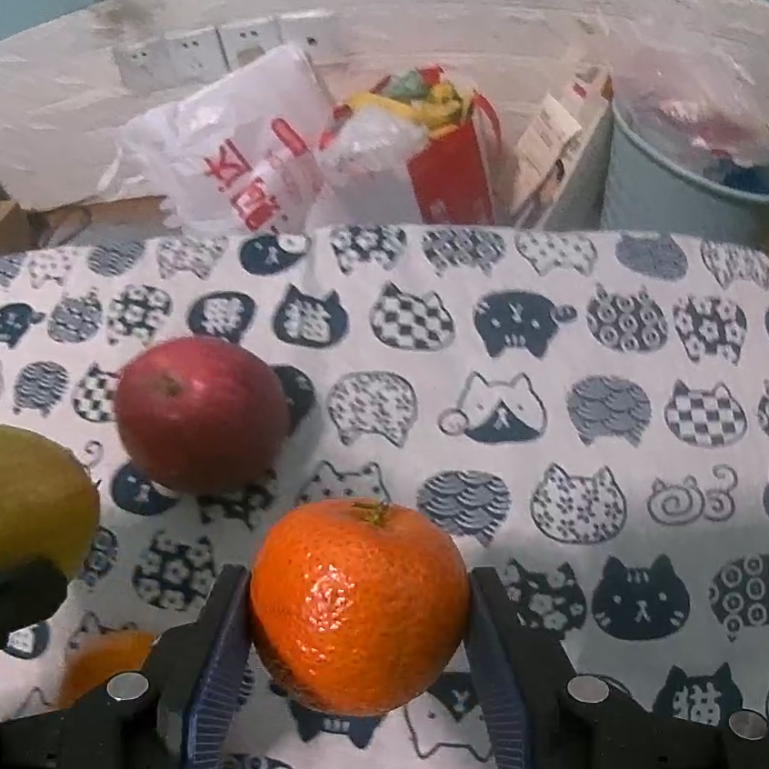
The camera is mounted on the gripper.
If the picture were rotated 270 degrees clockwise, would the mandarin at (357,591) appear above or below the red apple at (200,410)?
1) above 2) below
1) above
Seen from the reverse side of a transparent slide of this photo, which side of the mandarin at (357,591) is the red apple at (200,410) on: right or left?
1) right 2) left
1) right
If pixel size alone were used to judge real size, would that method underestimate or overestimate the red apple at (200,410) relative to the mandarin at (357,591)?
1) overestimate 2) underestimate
2) underestimate
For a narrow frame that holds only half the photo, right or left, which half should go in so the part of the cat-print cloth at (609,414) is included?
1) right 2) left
1) right
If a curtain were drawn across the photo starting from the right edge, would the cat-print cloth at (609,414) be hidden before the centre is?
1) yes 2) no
1) yes
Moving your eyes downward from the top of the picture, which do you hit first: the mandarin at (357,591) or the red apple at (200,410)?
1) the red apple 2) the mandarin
1) the red apple
